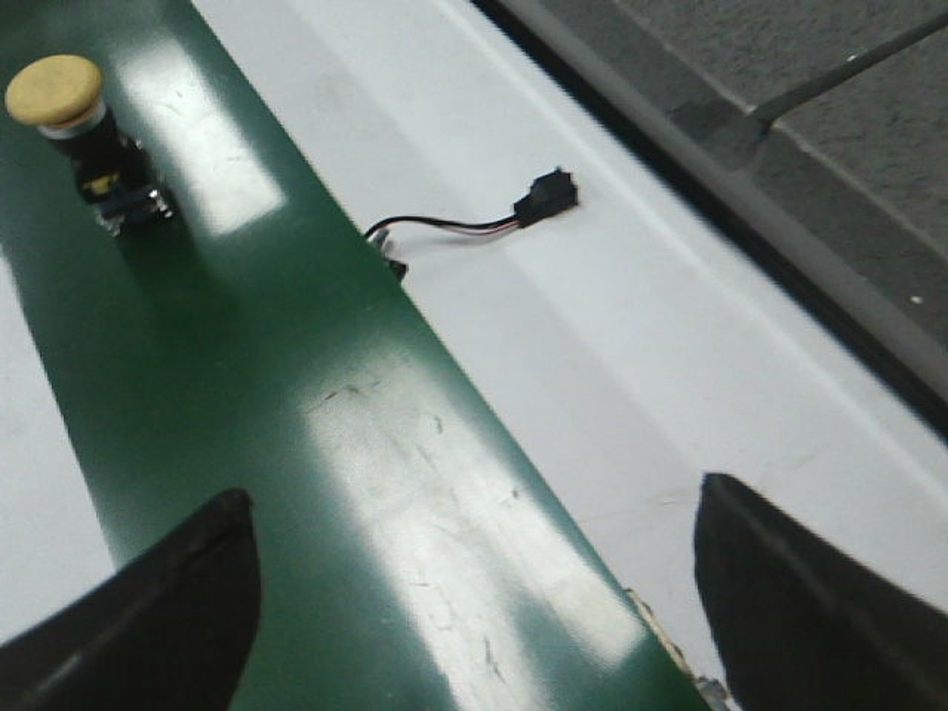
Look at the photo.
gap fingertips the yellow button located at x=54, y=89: 9.9 in
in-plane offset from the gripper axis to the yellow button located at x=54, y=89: left: 6.2 in / up: 2.4 in
